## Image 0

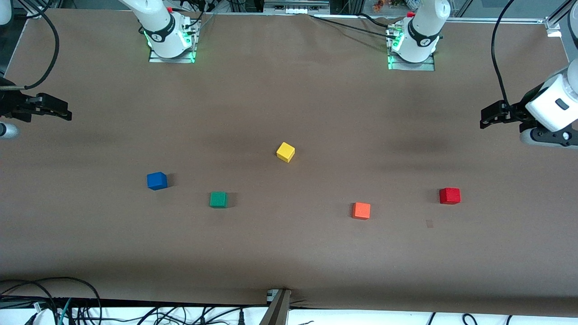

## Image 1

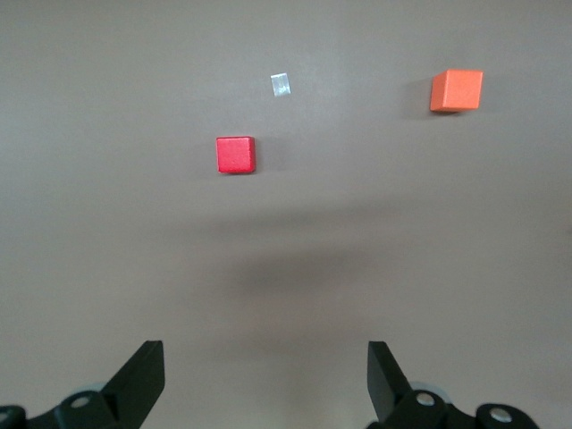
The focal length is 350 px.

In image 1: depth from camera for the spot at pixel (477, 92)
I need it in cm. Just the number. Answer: 46.7
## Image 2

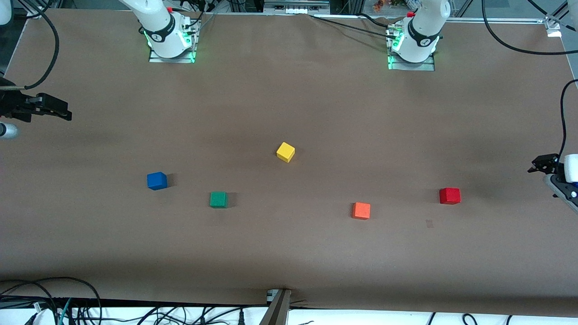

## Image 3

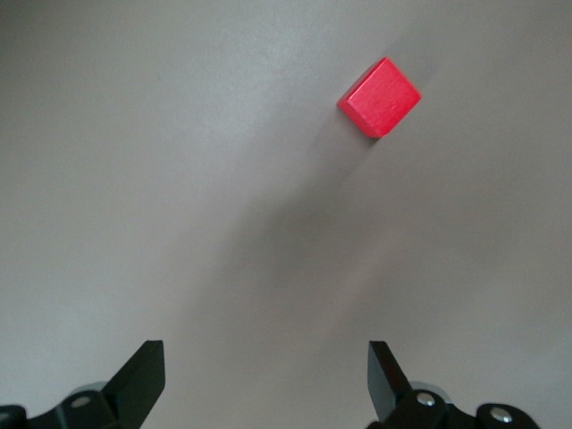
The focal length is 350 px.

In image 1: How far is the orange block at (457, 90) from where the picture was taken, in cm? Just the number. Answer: 46.7
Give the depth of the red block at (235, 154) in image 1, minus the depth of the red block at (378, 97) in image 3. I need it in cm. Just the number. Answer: 18.9
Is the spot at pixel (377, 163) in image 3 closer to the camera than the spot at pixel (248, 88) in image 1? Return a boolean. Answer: true
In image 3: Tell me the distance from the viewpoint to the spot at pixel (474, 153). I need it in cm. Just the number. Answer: 36.3
